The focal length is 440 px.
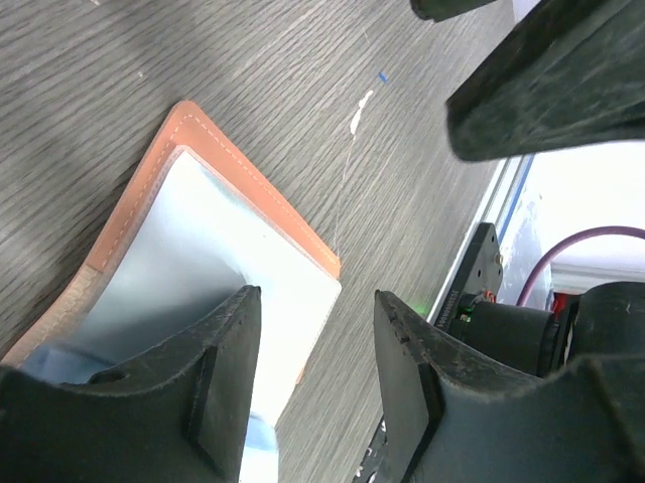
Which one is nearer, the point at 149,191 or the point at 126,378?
the point at 126,378

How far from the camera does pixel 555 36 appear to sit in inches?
2.45

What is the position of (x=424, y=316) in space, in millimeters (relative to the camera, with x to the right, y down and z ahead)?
(69, 50, 291)

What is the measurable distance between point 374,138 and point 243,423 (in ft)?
0.51

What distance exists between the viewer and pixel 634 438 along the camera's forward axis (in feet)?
0.10

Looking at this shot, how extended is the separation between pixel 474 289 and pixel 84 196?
11.46 inches

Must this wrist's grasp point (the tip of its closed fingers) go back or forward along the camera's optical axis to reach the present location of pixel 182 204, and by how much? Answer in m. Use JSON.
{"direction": "back", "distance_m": 0.021}

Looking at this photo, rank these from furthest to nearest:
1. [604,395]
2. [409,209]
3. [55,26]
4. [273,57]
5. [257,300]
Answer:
[409,209]
[273,57]
[257,300]
[55,26]
[604,395]

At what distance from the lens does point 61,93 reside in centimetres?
10.6

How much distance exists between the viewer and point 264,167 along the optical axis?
0.16 m

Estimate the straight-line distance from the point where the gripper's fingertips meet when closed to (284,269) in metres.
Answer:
0.02

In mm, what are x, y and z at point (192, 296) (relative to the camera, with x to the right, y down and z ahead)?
(-39, 17, 132)

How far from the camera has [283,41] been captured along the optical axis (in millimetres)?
165

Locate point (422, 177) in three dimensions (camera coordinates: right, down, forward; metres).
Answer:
(0.063, -0.040, 0.272)

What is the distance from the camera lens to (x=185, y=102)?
0.13 meters

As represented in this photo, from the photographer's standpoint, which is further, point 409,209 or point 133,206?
point 409,209

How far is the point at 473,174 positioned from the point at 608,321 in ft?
0.48

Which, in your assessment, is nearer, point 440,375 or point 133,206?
point 440,375

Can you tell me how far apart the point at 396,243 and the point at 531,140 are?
0.18 metres

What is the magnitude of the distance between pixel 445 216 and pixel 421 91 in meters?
0.09

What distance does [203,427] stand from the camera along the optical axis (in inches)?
3.04

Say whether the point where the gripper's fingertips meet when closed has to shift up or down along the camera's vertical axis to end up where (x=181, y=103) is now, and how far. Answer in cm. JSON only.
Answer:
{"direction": "up", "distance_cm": 6.1}

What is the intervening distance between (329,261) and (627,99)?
0.454 feet

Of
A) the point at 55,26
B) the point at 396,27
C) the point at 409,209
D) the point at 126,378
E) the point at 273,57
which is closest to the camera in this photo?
the point at 126,378

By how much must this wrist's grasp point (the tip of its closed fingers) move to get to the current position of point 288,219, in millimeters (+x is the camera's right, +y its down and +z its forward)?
(-11, -27, 24)

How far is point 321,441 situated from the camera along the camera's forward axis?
20.6 centimetres

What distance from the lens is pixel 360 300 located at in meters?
0.22
